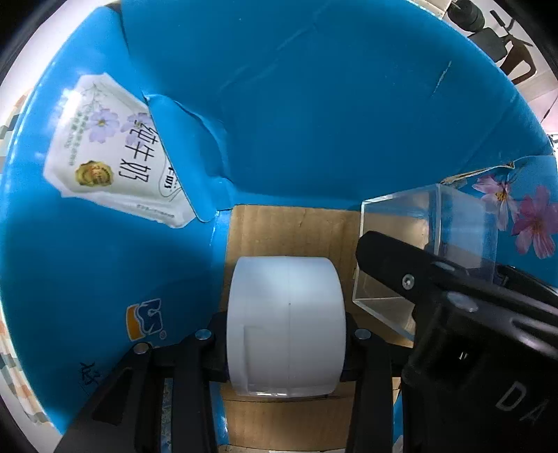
- Report the depth value at pixel x=176, y=230.
A) 3.9 centimetres B) 9.0 centimetres C) 5.9 centimetres
- B
- Report the point-to-point distance between pixel x=176, y=230 and pixel x=316, y=128.
A) 2.1 centimetres B) 7.7 centimetres C) 14.7 centimetres D) 4.0 centimetres
- B
- How far is pixel x=274, y=202 from where the picture was taken?
A) 24.2 centimetres B) 6.4 centimetres C) 46.9 centimetres D) 12.5 centimetres
- D
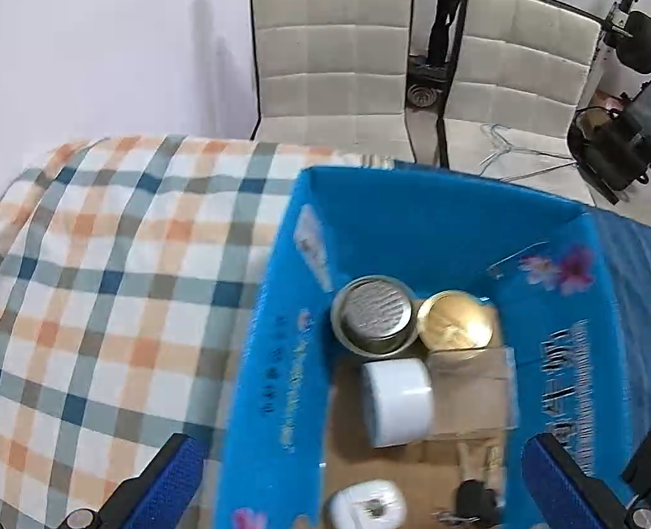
- Report the depth value at pixel x=362, y=483.
A) 108.6 centimetres B) 26.0 centimetres C) 53.1 centimetres D) 222.1 centimetres
- B
- Report the point-to-point distance between pixel x=520, y=145 and pixel x=177, y=340.
A) 200.5 centimetres B) 100.6 centimetres
- B
- How far is pixel x=483, y=427 from where the picture was taken?
A) 130.7 centimetres B) 29.4 centimetres C) 14.0 centimetres D) 62.0 centimetres
- B
